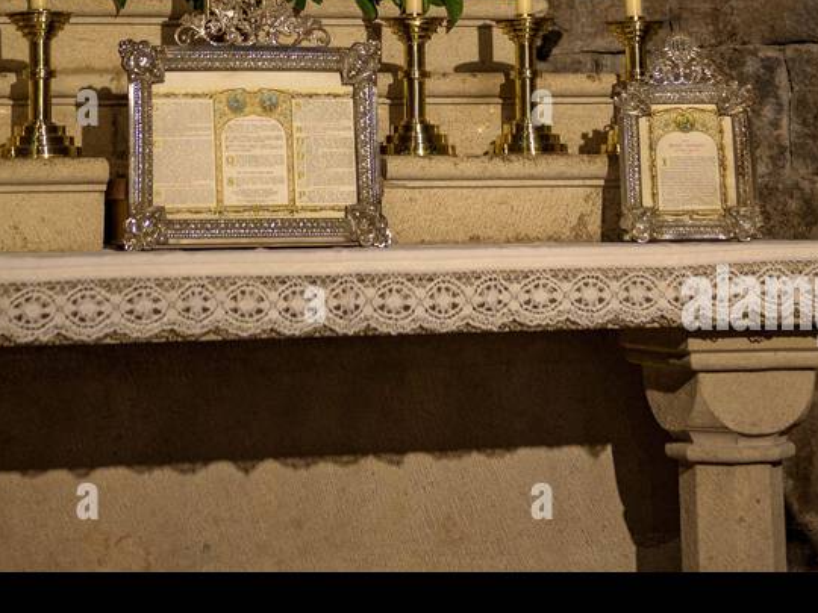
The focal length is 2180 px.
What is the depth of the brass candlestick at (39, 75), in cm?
489.1
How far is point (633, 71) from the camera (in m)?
5.160
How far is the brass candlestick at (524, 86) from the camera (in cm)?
521.5
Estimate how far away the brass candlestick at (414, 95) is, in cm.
516.0
